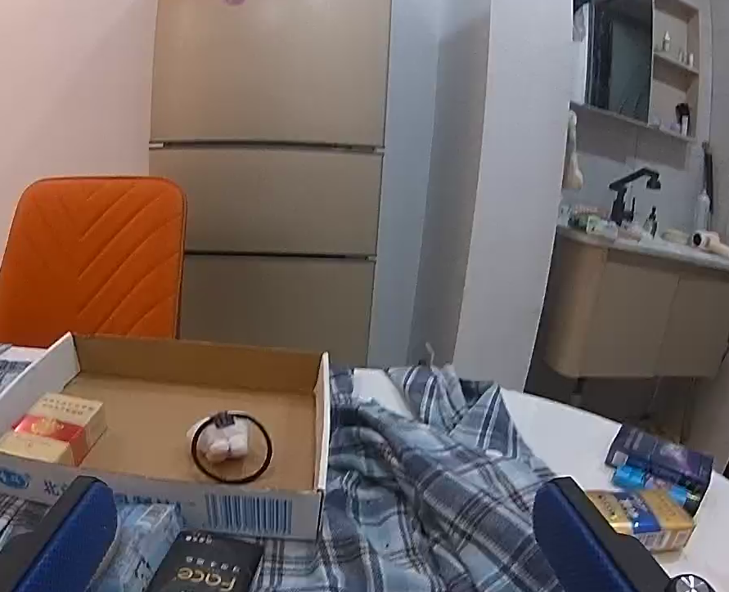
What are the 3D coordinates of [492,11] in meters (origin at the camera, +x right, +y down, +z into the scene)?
(0.329, -0.711, 1.081)

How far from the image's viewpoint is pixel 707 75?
1.579 metres

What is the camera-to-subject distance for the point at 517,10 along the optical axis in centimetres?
108.4

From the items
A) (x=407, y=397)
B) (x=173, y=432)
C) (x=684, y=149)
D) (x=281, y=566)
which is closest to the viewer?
(x=281, y=566)

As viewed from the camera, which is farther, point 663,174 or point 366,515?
point 663,174

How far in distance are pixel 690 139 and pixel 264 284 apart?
5.676 feet

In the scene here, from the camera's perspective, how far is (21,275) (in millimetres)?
669

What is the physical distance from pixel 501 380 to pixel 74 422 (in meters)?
1.214

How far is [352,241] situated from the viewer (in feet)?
3.673

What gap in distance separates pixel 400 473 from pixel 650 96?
1.845 m

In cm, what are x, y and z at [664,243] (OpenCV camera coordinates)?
(99.5, -19.0, 144.6)

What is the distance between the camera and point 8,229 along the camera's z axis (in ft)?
4.748

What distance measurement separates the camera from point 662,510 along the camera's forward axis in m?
0.275

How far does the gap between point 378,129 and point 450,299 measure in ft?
1.739

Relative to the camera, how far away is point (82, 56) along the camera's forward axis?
4.364 feet

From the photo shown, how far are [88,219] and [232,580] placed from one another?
62.7 cm

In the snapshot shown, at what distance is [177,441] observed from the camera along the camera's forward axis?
13.48 inches

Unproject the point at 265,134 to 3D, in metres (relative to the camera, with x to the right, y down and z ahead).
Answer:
(-0.207, -0.349, 1.026)

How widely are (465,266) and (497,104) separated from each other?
0.418 metres

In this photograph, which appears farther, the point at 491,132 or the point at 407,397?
the point at 491,132

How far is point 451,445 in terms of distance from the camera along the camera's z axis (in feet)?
1.127

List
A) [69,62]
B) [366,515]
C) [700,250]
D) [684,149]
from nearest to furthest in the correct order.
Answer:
[366,515], [69,62], [700,250], [684,149]

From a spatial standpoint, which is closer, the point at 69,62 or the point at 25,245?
the point at 25,245
